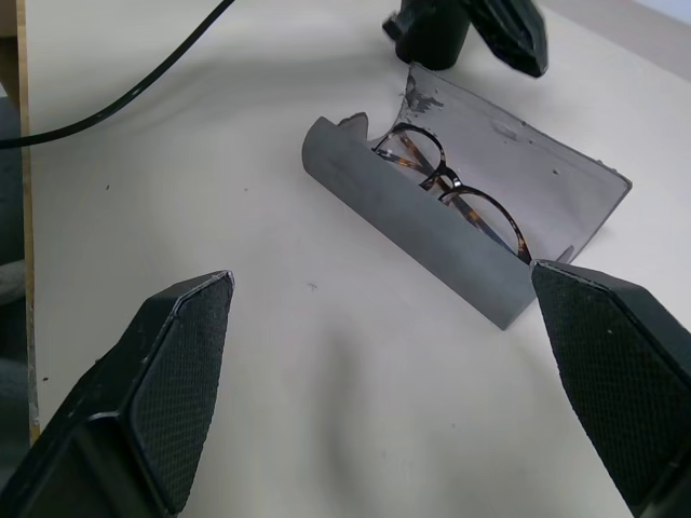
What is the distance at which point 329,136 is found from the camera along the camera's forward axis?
0.253 m

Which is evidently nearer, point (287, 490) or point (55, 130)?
point (287, 490)

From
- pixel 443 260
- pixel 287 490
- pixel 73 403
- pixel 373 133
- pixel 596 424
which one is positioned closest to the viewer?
pixel 73 403

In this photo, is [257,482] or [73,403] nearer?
[73,403]

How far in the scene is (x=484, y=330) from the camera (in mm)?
212

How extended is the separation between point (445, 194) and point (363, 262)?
7.1 centimetres

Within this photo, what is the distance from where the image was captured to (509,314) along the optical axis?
208mm

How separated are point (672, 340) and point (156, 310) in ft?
0.265

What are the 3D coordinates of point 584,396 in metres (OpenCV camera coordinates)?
(0.047, 0.026, 0.081)

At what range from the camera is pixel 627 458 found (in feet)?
0.227

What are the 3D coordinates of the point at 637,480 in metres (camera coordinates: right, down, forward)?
(0.048, 0.035, 0.067)

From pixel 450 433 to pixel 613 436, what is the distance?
107 mm

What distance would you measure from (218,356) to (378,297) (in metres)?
0.137

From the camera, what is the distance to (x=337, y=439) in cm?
16.9

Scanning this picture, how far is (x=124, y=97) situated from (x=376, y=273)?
0.710ft

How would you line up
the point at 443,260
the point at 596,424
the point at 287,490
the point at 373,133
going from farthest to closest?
the point at 373,133 > the point at 443,260 > the point at 287,490 > the point at 596,424

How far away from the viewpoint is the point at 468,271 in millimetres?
215

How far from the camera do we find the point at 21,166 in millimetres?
262

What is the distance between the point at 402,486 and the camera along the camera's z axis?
159 millimetres

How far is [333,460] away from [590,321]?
0.390 feet

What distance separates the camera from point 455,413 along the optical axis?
0.178 metres

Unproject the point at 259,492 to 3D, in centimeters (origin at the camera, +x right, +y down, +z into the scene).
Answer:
(-2.8, 8.5, 15.4)

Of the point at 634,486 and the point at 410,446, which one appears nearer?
the point at 634,486
